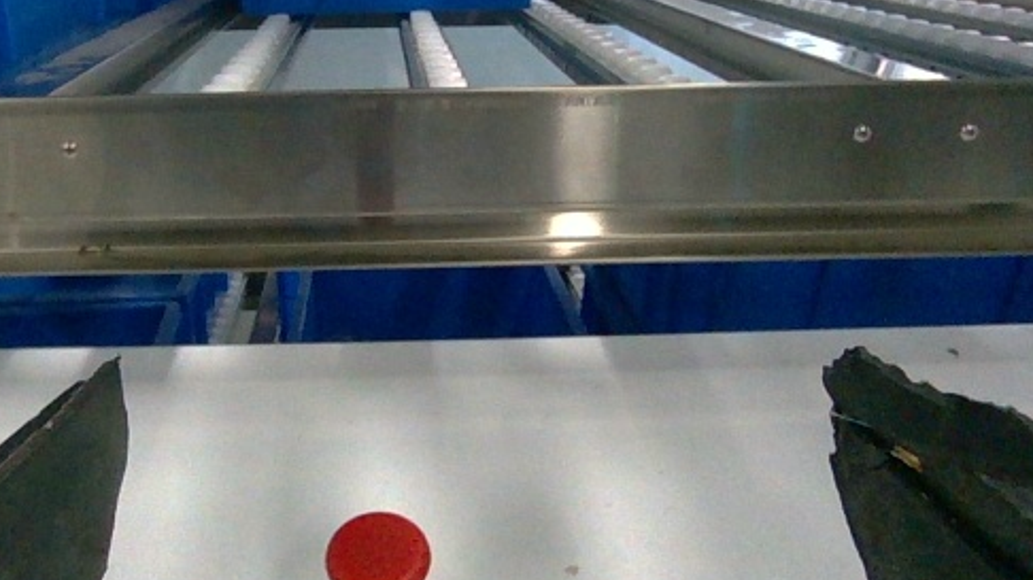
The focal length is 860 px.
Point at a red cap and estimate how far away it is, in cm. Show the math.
Pixel: (377, 551)
Edge pixels: (326, 558), (430, 558)
Size in pixels = 430 - 326 = 104 px
Real size ≈ 3.7 cm
Distance = focal length × real size / size in pixels = 860 × 3.7 / 104 = 30.6 cm
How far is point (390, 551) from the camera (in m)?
0.31
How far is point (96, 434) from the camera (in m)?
0.09
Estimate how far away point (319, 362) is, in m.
0.52
